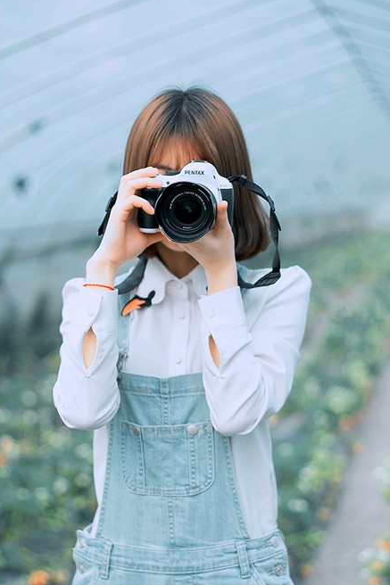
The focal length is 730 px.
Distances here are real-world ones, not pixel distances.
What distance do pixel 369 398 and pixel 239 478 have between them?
5.13 meters

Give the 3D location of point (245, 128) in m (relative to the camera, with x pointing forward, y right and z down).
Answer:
(7.45, 0.52, -1.66)

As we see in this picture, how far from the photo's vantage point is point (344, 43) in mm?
5578

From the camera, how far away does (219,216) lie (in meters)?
1.21

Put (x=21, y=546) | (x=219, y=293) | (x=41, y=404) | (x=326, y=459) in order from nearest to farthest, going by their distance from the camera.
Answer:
(x=219, y=293), (x=21, y=546), (x=326, y=459), (x=41, y=404)

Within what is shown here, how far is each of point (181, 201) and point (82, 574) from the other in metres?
0.67

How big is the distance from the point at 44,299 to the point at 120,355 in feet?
21.7

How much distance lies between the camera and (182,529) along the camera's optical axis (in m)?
1.24

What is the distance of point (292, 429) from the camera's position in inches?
208

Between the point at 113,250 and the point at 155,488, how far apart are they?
1.37 feet

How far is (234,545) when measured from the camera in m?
1.22

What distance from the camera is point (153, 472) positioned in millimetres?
1269

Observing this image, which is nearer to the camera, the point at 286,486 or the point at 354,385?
the point at 286,486

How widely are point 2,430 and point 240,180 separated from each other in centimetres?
406

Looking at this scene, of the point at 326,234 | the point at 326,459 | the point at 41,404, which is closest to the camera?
the point at 326,459

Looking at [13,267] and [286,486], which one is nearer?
[286,486]

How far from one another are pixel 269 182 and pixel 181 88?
9.25 m

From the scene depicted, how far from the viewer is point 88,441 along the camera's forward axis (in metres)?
4.45

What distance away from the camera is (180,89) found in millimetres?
1360

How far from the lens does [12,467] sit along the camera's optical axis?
3.96 metres

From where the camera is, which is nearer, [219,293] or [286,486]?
[219,293]

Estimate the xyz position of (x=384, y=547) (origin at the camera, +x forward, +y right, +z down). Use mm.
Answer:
(3359, 878, 1187)

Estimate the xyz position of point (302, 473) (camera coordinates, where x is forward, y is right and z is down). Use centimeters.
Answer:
(403, 60, 100)
